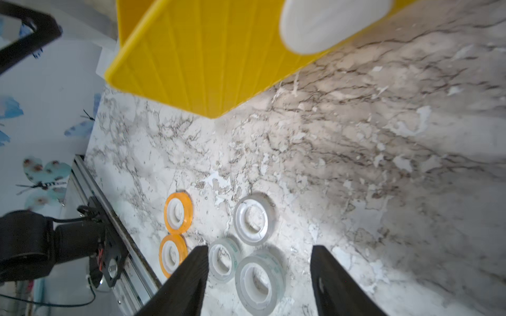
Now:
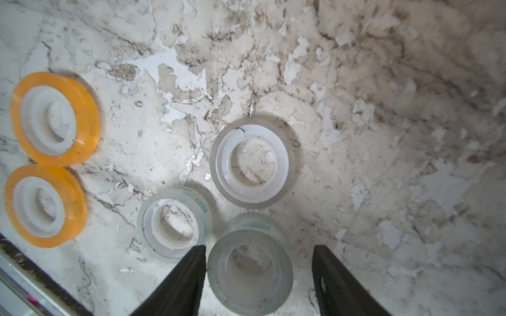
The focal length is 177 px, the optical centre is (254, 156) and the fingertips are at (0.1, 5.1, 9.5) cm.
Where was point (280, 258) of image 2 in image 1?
[270, 276]
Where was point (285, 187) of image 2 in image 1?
[269, 230]
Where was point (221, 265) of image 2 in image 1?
[242, 281]
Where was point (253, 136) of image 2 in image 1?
[251, 205]
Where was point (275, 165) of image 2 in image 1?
[263, 218]
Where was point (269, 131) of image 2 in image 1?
[255, 201]
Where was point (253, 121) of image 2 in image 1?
[250, 197]
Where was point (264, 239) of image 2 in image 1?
[259, 262]
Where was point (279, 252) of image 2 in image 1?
[269, 272]
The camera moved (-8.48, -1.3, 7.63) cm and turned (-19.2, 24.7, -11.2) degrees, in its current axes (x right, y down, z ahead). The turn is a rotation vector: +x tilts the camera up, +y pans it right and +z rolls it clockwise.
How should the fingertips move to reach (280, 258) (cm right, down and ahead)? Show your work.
Match in image 1: (270, 276)
Lens distortion: small
Corrected for the turn = (270, 276) rotated by (19.2, -24.7, 11.2) degrees = (177, 202)
Parallax in x = 177 - 280 = -103 px
Pixels from centre = 177 - 254 = -77 px
Depth = (focal length * move right - pixels from centre * move ahead) / parallax = (177 * (-8.48) - (-77) * 7.63) / (-103) = (-1500.96 - (-587.51)) / (-103) = -913.45 / (-103) = 8.9 cm
Right of the camera ~ 1.3 cm
Down from the camera ~ 4.8 cm
From the fingertips = (right, down, depth) - fingertips = (1.3, 4.8, 8.9) - (0.1, 5.1, 9.5) = (1.2, -0.3, -0.6) cm
Would the fingertips close on that exact spot? yes
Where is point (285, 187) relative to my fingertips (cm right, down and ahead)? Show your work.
Match in image 1: (269, 230)
Lens distortion: small
Corrected for the turn = (269, 230) rotated by (19.2, -24.7, 11.2) degrees = (183, 163)
Parallax in x = 183 - 285 = -102 px
Pixels from centre = 183 - 254 = -71 px
Depth = (focal length * move right - pixels from centre * move ahead) / parallax = (177 * (-8.48) - (-71) * 7.63) / (-102) = (-1500.96 - (-541.73)) / (-102) = -959.23 / (-102) = 9.4 cm
Right of the camera ~ 1.6 cm
Down from the camera ~ 1.5 cm
From the fingertips = (right, down, depth) - fingertips = (1.6, 1.5, 9.4) - (0.1, 5.1, 9.5) = (1.5, -3.6, -0.1) cm
Would the fingertips close on that exact spot? no
